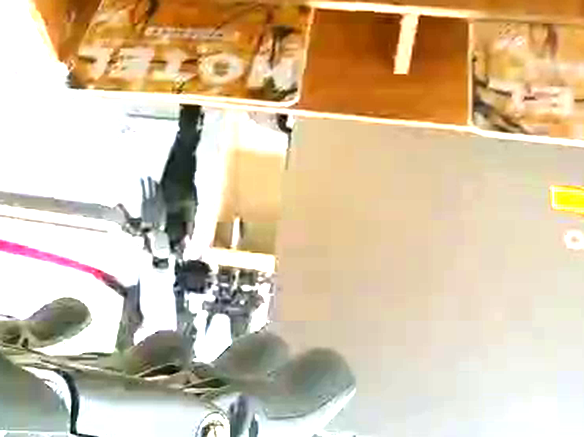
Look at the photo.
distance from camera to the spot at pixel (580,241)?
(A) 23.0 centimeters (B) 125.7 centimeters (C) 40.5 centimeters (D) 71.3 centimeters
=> C
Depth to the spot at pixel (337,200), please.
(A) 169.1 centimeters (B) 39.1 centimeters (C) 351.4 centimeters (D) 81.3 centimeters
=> B
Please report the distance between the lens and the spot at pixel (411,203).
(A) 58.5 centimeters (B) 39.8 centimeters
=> B
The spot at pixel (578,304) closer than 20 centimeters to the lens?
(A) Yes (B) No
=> B
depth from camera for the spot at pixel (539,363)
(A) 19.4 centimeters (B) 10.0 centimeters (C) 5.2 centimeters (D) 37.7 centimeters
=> D
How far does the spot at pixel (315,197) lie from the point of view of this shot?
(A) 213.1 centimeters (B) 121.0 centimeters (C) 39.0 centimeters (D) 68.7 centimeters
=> C
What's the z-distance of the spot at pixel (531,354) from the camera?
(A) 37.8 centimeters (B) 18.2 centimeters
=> A
